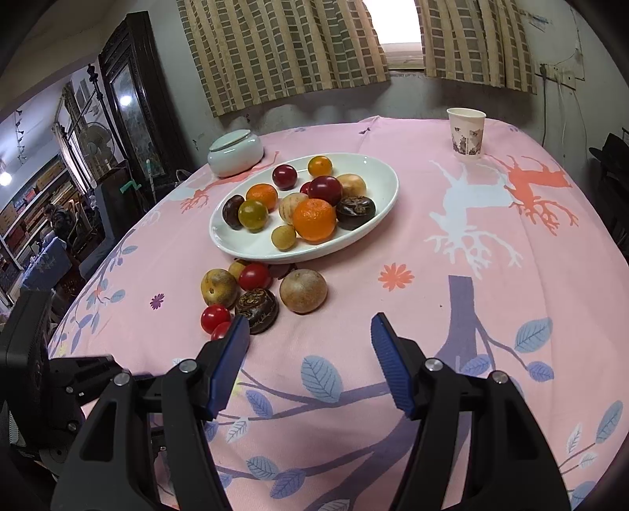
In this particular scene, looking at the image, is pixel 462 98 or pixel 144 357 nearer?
pixel 144 357

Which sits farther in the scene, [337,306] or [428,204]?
[428,204]

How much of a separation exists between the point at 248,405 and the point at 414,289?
0.17 meters

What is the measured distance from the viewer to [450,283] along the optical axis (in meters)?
0.19

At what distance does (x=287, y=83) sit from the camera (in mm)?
827

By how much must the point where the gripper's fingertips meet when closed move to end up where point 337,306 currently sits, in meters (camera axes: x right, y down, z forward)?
(0.022, 0.007, 0.078)

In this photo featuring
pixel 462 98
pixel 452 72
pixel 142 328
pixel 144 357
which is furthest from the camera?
pixel 462 98

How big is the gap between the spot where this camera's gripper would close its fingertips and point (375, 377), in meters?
0.07

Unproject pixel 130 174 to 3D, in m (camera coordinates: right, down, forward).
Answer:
(-1.409, -0.640, 1.408)

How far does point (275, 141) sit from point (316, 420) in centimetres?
64.5

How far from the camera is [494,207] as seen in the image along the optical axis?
0.757 ft

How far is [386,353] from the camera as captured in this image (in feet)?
0.31

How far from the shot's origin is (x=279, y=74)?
34.58 inches

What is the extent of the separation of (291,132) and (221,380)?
701mm

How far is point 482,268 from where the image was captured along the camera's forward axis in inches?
7.34

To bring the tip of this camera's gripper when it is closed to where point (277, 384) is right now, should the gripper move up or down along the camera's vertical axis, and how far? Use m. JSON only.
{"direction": "down", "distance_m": 0.062}

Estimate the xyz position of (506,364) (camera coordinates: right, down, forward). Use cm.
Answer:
(14.4, 8.0, 12.2)

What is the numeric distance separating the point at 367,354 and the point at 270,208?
9.37 inches

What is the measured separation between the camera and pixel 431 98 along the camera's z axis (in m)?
0.76

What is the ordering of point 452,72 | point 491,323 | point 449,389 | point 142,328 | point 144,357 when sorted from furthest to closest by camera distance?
point 452,72
point 142,328
point 144,357
point 491,323
point 449,389

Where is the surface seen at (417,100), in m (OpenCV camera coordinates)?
(0.447, -0.660, 0.791)

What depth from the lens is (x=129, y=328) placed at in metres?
0.25

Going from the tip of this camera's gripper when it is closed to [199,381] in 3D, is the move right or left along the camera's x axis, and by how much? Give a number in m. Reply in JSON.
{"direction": "left", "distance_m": 0.040}

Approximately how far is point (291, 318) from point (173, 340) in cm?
13.7

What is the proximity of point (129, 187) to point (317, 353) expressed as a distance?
1816 mm

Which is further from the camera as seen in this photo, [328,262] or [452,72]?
[452,72]

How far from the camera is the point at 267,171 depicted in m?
0.40
